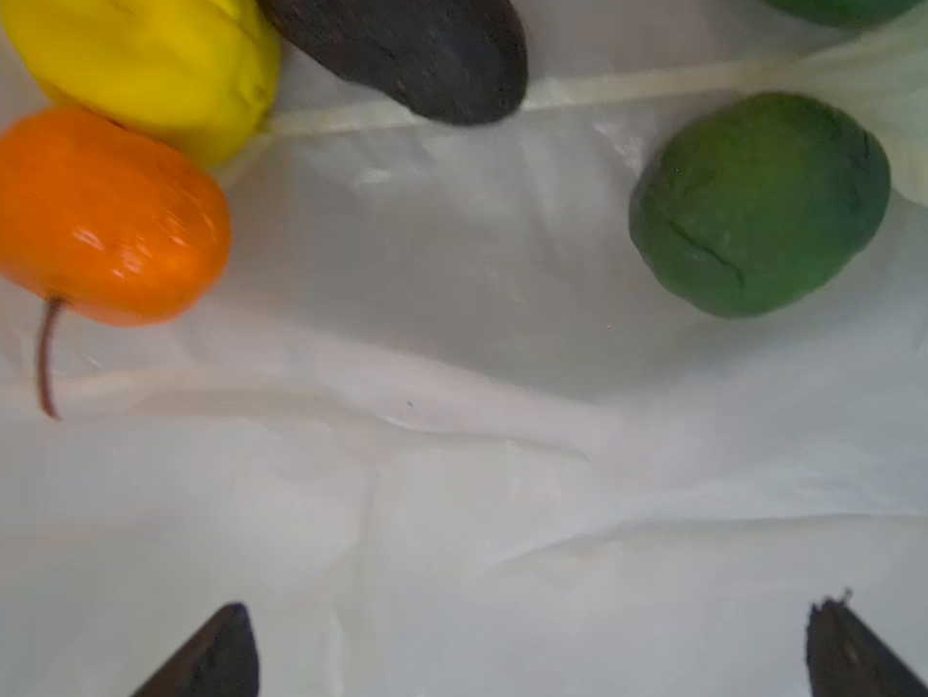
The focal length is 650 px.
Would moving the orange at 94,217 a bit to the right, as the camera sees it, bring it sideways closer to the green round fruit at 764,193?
yes
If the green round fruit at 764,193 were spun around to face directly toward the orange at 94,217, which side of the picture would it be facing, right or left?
left
